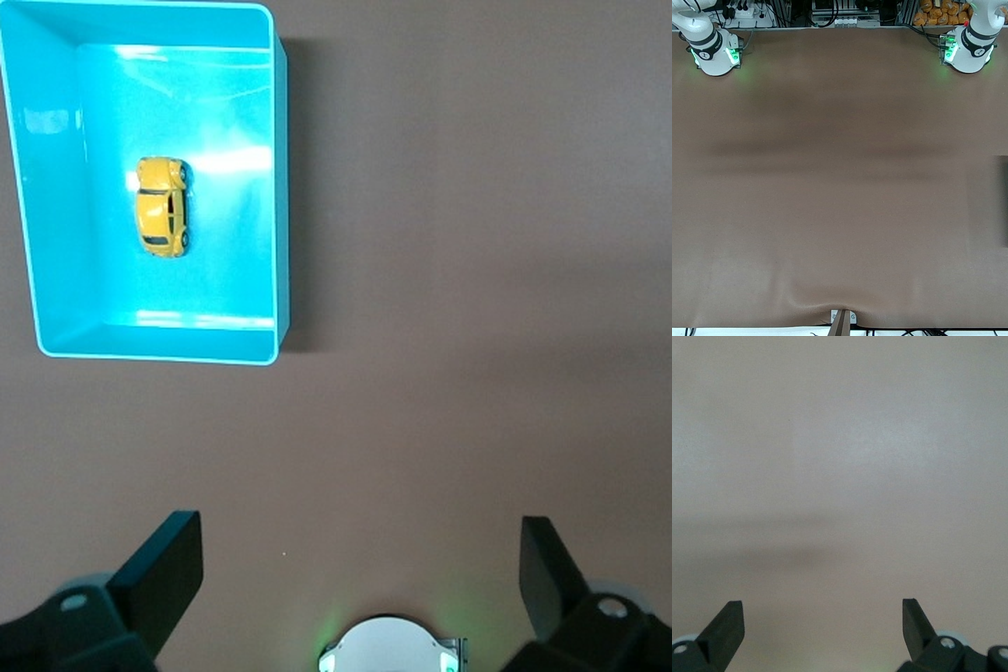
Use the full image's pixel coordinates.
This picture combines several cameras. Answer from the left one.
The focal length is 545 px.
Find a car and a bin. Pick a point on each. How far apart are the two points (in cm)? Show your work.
Car: pixel (161, 209), depth ≈ 56.3 cm
Bin: pixel (280, 182), depth ≈ 53.8 cm
Offset across the image ≈ 13.1 cm
Depth offset = 56.3 - 53.8 = 2.5 cm
Total distance = √(offset across the image² + depth offset²) = √(13.1² + 2.5²) = 13.3 cm
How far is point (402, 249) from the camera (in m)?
0.60
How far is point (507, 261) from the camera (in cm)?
60.4
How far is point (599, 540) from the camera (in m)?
0.69
